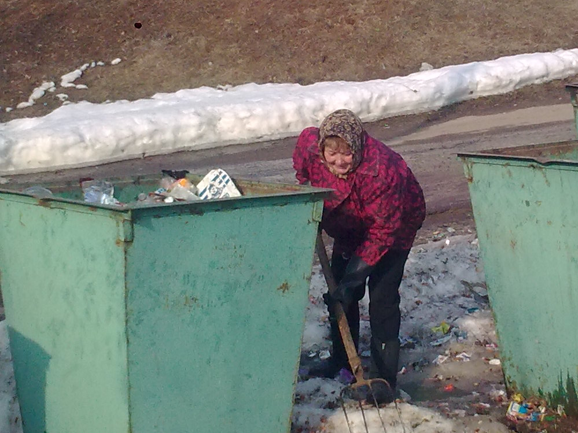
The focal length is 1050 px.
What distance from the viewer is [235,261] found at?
12.5ft

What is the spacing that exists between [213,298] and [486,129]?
25.0 feet

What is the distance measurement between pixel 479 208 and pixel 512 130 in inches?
252

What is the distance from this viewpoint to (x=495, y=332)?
5309 mm

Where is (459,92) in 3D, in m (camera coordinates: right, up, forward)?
(2.03, 1.48, 12.41)

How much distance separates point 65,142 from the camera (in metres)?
10.6

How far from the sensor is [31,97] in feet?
43.3

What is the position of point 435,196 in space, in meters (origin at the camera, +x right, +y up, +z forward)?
(1.21, 0.17, 8.61)

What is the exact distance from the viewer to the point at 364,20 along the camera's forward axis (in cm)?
1489

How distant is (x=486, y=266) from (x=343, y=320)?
26.7 inches

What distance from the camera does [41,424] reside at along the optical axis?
4172 millimetres

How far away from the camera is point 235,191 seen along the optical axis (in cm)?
419

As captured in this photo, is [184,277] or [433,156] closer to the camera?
[184,277]

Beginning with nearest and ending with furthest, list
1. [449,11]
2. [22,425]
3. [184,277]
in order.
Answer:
[184,277], [22,425], [449,11]

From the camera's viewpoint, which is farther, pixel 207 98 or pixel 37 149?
pixel 207 98

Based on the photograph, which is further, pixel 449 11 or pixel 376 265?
pixel 449 11

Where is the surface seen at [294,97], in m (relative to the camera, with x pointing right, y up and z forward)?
(0.06, 1.36, 12.02)

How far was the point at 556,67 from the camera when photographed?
1318 centimetres

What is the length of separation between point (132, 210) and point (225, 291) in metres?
0.52

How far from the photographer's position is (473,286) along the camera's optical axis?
630 cm

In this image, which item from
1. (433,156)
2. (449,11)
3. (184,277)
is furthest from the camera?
(449,11)

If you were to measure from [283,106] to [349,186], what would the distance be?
706 cm

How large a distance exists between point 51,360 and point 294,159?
1452 mm
